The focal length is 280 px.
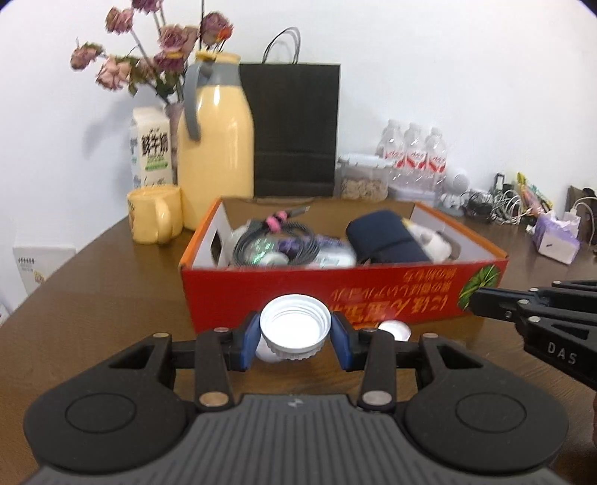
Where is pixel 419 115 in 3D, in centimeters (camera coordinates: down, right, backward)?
(-35.5, 32.6, -63.0)

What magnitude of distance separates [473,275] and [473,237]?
0.295ft

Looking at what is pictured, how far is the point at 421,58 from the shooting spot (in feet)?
1.842

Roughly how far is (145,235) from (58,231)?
0.637 meters

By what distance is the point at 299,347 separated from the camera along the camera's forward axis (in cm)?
12.8

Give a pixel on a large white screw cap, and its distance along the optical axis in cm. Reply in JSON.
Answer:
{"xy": [295, 326], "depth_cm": 14.0}

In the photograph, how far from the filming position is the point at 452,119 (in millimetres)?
632

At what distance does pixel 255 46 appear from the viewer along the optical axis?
1.779ft

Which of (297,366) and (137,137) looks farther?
(137,137)

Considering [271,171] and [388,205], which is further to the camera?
[271,171]

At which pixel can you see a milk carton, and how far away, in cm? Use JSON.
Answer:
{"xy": [151, 149], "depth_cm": 47.1}

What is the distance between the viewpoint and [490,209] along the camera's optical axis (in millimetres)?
653

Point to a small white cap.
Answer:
[393, 330]

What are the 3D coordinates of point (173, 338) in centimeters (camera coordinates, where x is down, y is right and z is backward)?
(8.0, -11.0, -22.3)

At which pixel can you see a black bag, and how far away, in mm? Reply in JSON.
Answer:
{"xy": [296, 130], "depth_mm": 541}

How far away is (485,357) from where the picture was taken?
204mm

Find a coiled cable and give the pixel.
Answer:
(275, 238)

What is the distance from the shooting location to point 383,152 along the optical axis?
2.080 feet

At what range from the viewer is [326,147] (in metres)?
0.551

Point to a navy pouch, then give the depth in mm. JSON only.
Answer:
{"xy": [384, 238], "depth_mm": 298}

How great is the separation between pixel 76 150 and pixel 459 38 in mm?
1175

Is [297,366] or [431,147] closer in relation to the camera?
[297,366]

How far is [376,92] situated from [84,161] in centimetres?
84.2
